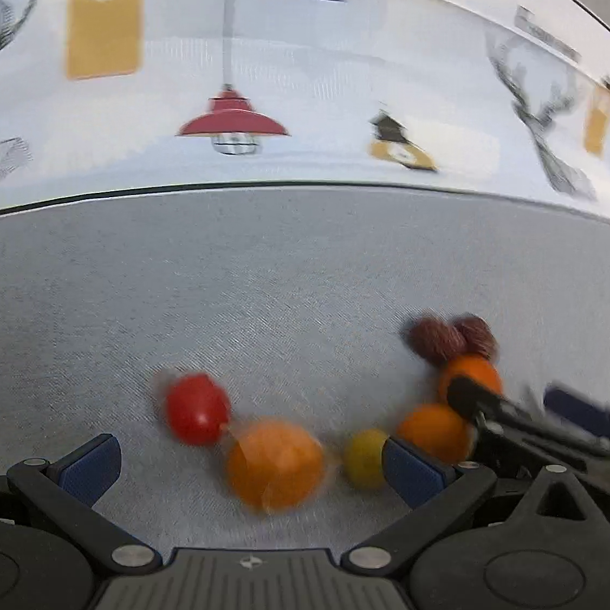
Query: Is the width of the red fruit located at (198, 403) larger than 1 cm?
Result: Yes
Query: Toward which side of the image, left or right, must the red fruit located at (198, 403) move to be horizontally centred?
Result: Right
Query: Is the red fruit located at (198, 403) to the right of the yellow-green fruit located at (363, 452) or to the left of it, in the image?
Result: Left
